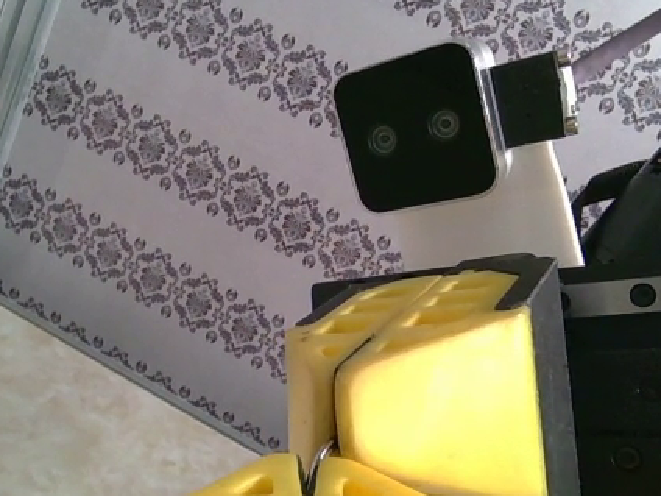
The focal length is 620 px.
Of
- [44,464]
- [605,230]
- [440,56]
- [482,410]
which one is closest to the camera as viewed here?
[482,410]

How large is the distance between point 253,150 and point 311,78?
94 millimetres

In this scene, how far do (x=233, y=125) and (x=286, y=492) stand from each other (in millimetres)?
591

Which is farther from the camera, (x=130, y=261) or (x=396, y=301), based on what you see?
(x=130, y=261)

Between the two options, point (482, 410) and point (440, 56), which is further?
point (440, 56)

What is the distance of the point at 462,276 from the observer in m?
0.144

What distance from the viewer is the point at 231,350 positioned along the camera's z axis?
0.686 m

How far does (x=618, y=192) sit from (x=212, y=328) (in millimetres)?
514

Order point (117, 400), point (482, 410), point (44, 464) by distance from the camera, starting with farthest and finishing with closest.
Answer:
point (117, 400) → point (44, 464) → point (482, 410)

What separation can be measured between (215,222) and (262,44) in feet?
0.623

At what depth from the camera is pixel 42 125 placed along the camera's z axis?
674mm

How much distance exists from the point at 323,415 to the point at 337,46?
0.558m

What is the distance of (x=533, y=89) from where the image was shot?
0.539 ft

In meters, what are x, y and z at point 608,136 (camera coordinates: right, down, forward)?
(0.259, -0.104, 0.584)

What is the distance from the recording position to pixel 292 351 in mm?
119

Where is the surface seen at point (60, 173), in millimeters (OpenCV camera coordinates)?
(-306, -84, 682)

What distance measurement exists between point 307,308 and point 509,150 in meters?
0.507

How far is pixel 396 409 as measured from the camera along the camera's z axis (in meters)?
0.096

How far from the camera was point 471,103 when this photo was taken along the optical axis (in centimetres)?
16.4

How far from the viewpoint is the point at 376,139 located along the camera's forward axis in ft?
0.575

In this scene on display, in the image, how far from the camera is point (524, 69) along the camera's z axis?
16.4 cm

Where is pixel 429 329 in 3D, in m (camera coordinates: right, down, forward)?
(0.017, 0.014, 0.107)

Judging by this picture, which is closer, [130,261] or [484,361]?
[484,361]
